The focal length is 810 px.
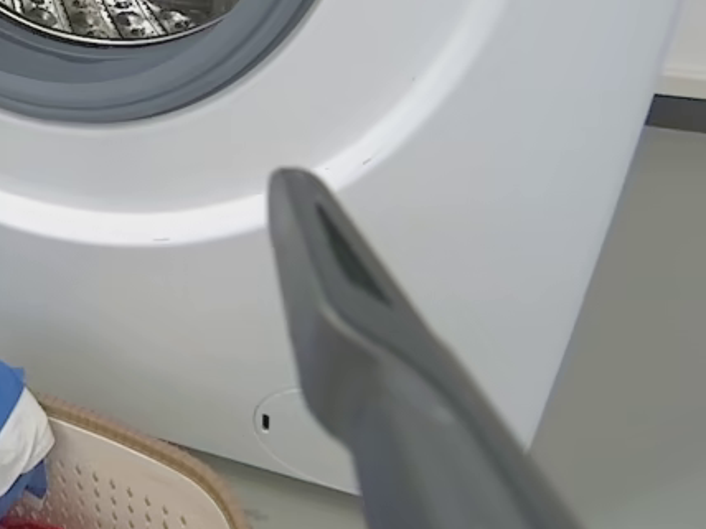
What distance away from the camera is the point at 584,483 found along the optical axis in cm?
72.0

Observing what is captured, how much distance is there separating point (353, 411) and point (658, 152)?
40.02 inches

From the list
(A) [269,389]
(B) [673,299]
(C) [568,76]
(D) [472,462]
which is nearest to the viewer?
(D) [472,462]

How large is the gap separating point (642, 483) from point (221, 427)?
0.325 meters

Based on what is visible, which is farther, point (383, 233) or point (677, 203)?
point (677, 203)

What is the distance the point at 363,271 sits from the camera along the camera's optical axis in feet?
0.336

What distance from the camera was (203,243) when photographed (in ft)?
1.618

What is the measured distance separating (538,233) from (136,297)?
24.8 cm

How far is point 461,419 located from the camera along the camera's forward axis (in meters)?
0.086

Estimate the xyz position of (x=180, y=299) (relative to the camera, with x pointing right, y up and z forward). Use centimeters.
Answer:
(-11.0, -2.4, 53.1)

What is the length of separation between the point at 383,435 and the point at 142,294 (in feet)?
1.529

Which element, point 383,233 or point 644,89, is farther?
point 383,233

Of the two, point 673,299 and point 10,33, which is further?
point 673,299

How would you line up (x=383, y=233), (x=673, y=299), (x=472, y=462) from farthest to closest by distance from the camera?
(x=673, y=299), (x=383, y=233), (x=472, y=462)

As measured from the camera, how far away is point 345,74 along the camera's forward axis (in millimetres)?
423

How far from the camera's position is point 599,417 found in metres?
0.772

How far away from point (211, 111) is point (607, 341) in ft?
1.644

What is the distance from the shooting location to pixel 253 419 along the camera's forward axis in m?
0.606

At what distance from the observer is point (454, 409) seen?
0.286 ft

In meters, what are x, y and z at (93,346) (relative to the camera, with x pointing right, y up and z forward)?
(-0.185, -0.063, 0.583)

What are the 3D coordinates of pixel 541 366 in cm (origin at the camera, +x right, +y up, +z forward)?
(10.0, -5.4, 52.1)

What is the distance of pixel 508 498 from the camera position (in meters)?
0.080

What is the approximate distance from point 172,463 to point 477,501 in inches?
17.85
